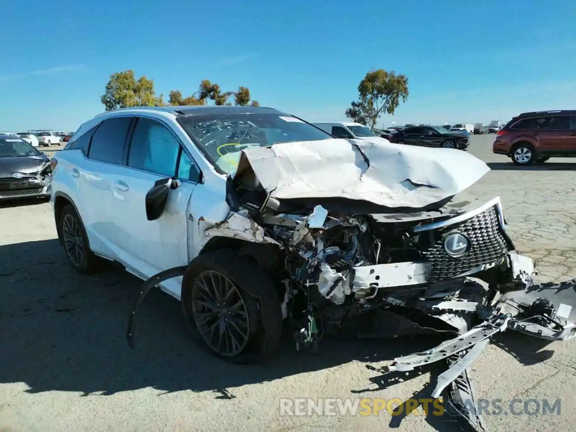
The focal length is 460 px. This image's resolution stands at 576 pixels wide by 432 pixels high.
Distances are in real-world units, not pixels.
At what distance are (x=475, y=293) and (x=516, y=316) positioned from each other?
0.35 meters

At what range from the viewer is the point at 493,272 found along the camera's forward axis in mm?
3543

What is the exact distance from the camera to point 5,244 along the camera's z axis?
6.95 metres

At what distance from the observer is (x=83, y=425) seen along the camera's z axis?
110 inches

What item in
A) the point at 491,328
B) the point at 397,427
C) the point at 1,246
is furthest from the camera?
the point at 1,246

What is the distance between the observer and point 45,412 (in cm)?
293

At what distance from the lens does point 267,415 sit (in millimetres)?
2814

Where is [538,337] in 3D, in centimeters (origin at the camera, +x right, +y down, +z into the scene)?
(181, 87, 331)

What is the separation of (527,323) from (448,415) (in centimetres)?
109

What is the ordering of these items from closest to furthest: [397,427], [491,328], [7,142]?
[397,427] → [491,328] → [7,142]

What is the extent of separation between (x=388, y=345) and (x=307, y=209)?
54.1 inches

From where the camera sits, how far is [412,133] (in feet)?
91.7

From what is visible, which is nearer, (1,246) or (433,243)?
(433,243)

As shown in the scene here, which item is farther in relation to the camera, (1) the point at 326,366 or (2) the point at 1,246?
(2) the point at 1,246

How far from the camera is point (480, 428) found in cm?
254

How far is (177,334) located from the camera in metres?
3.89

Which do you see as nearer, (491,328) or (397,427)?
(397,427)

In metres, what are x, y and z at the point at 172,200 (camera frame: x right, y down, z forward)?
(-0.91, -0.12, 3.61)

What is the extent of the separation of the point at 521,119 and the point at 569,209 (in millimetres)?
9316

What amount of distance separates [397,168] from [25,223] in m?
7.76

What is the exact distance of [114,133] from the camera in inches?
187

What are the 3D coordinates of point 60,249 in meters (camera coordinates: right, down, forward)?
(-3.26, 0.48, 6.60)

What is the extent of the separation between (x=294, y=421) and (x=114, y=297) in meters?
2.73
